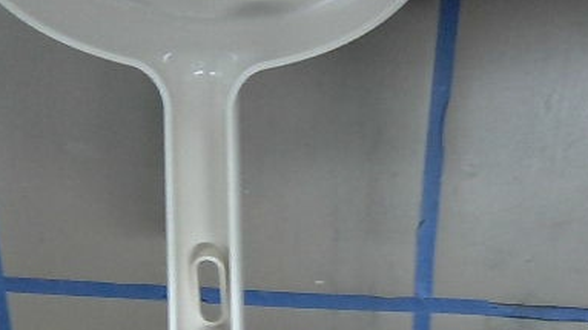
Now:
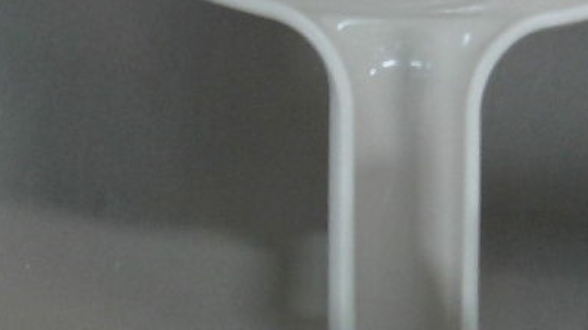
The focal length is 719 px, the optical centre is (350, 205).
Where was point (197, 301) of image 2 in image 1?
[128, 200]
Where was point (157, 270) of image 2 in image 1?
[101, 183]
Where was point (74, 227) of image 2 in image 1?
[49, 161]
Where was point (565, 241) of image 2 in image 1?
[346, 149]
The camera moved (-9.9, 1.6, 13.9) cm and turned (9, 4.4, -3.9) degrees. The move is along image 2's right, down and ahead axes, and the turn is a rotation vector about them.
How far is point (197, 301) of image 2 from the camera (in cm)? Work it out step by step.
Match in image 1: (128, 200)
Lens distortion: small
Without the rotation = (128, 200) rotated by (-9, -4.4, 3.9) degrees = (60, 297)
Parallax in x = 60 − 197 = -137 px
Pixels from centre = 60 − 350 = -290 px
Depth = (focal length × move right − pixels from centre × move ahead) / parallax = (719 × (-9.9) − (-290) × 13.9) / (-137) = (-7118.1 − (-4031)) / (-137) = -3087.1 / (-137) = 22.5 cm
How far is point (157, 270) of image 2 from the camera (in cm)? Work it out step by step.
Match in image 1: (101, 183)
Lens distortion: small
Without the rotation = (101, 183) rotated by (-9, -4.4, 3.9) degrees = (34, 278)
Parallax in x = 34 − 157 = -123 px
Pixels from centre = 34 − 350 = -316 px
Depth = (focal length × move right − pixels from centre × move ahead) / parallax = (719 × (-9.9) − (-316) × 13.9) / (-123) = (-7118.1 − (-4392.4)) / (-123) = -2725.7 / (-123) = 22.2 cm
